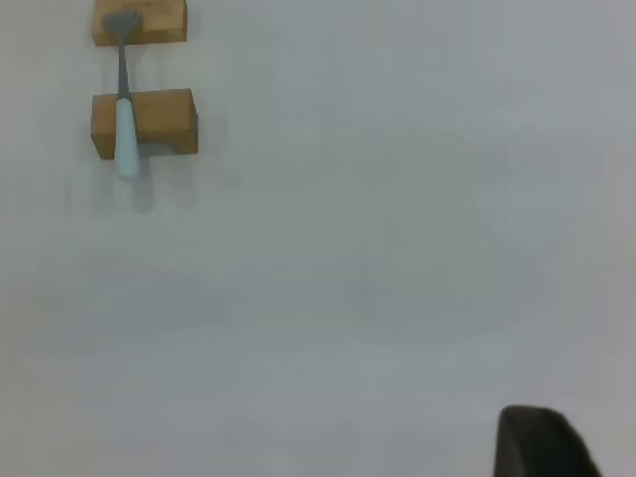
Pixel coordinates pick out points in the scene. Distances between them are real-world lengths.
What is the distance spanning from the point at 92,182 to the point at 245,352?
14.9 centimetres

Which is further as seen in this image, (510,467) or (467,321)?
(467,321)

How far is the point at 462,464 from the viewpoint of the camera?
470mm

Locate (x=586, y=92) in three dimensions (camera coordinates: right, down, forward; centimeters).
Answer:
(16.6, -9.1, 57.6)

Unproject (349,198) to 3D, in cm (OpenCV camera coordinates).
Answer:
(1.9, -2.4, 54.2)

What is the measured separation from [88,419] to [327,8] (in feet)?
1.024

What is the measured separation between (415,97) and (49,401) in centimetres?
28.7

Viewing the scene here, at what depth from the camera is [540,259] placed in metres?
0.522

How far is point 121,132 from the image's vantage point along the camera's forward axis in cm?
53.3

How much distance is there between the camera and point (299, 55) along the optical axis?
593 mm

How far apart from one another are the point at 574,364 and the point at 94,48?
1.183ft

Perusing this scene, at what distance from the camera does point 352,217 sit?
536mm

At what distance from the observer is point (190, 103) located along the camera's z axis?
0.545 m

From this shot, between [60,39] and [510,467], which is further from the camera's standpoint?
[60,39]

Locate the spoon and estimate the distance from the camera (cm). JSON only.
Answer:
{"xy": [127, 125], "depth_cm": 53.4}

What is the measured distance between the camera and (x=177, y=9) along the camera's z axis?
60.0 centimetres

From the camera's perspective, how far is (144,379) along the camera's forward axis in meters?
0.491
